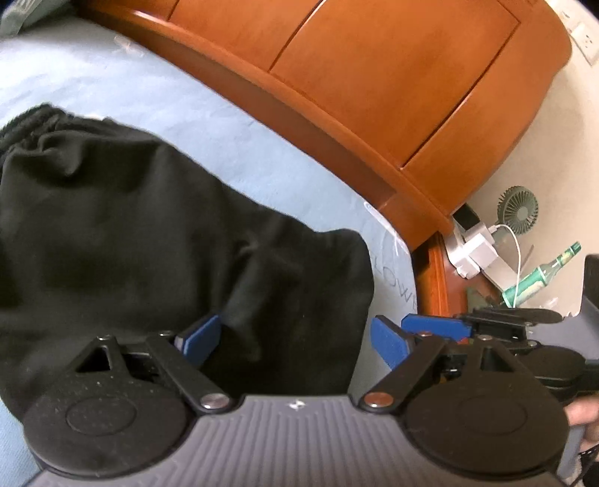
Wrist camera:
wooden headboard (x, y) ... <374, 75>
